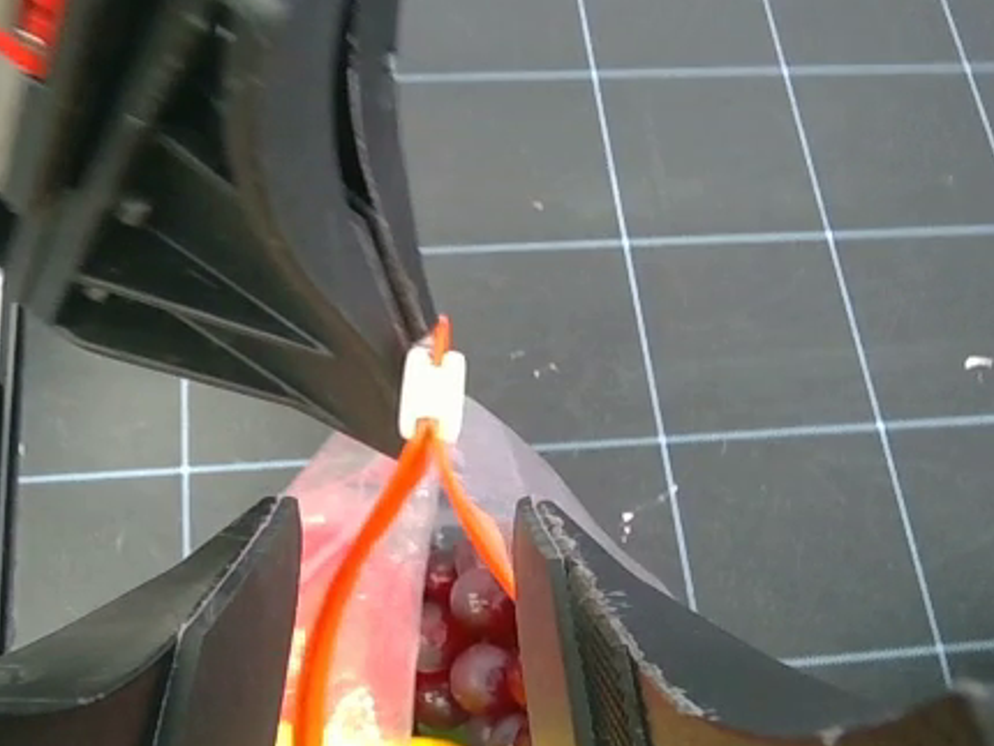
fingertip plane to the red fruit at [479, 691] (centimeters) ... 4
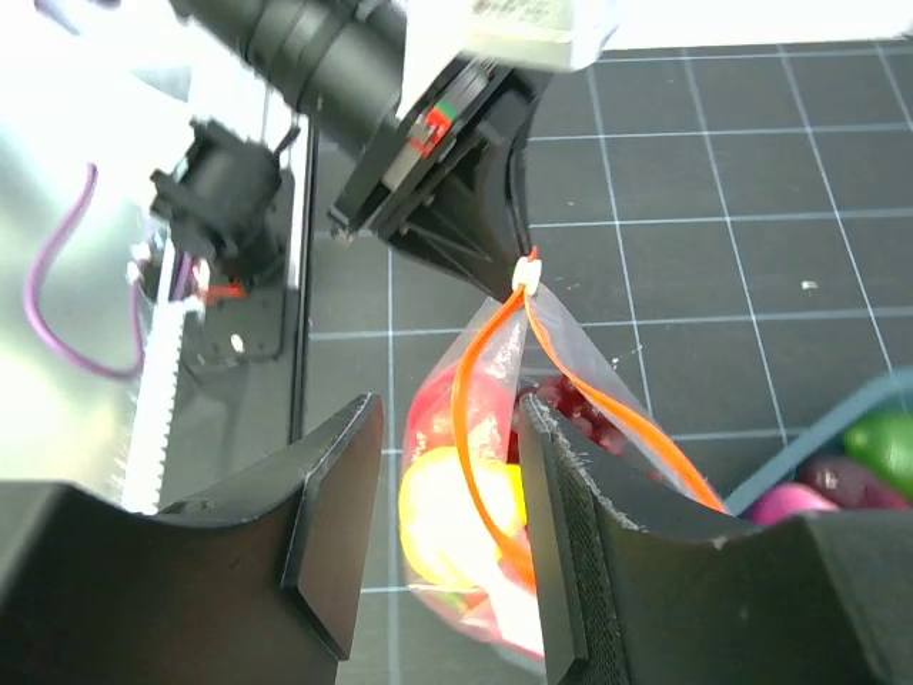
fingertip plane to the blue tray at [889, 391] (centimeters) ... 15
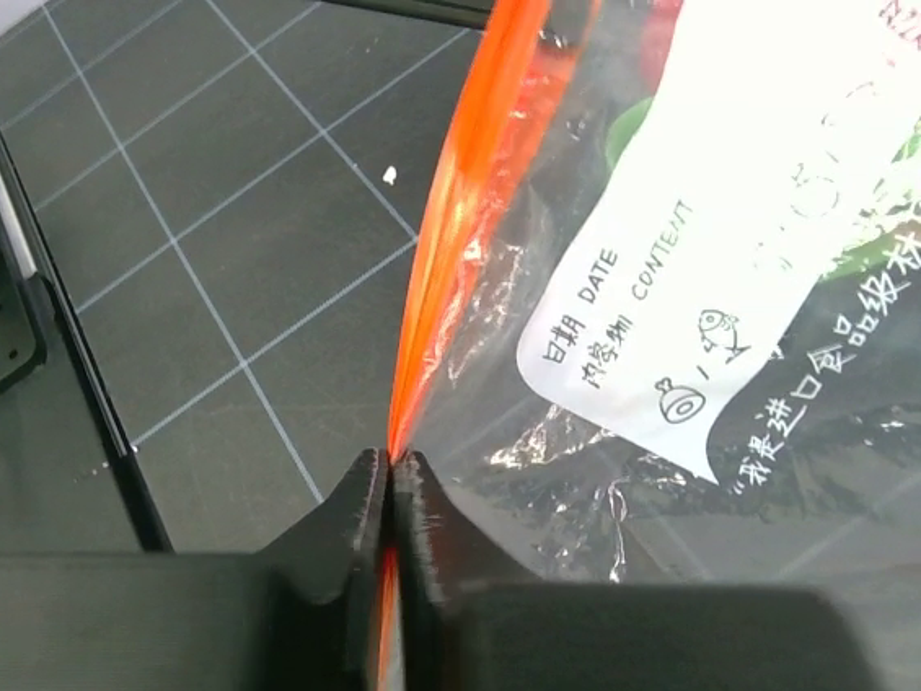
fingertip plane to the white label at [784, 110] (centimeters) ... 6
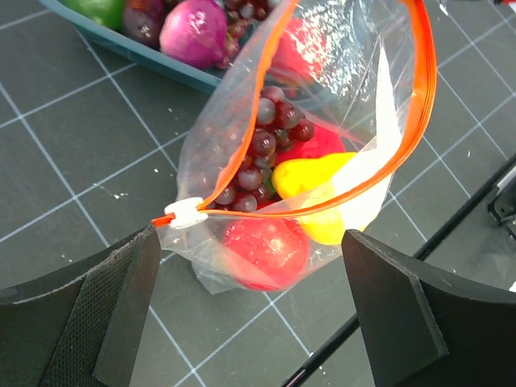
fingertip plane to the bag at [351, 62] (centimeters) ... 15
